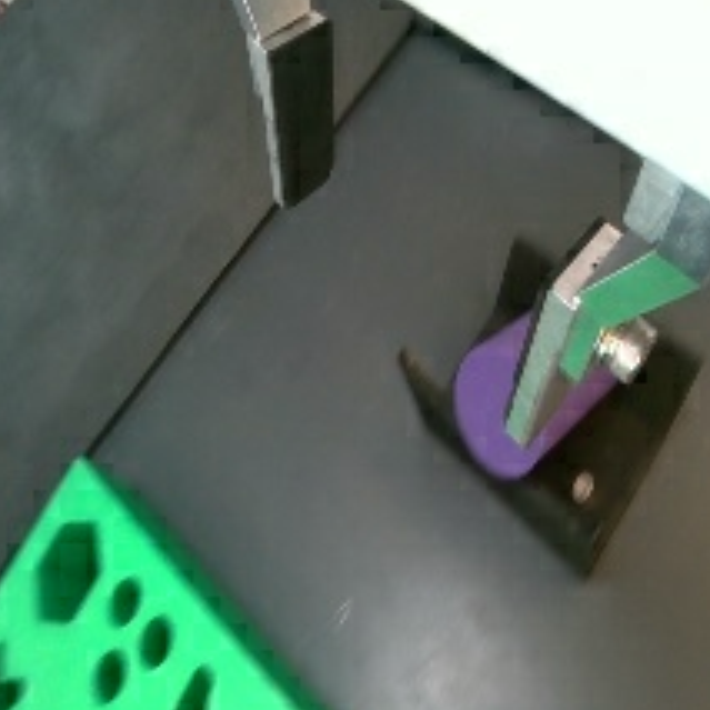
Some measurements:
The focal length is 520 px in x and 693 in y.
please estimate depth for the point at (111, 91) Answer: Looks like 0.413 m.
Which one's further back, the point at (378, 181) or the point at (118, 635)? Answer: The point at (378, 181) sits farther back.
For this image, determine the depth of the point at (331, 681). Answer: 0.305 m from the camera.
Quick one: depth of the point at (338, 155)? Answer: Around 0.464 m.
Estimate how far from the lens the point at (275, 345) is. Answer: 0.411 m or so.
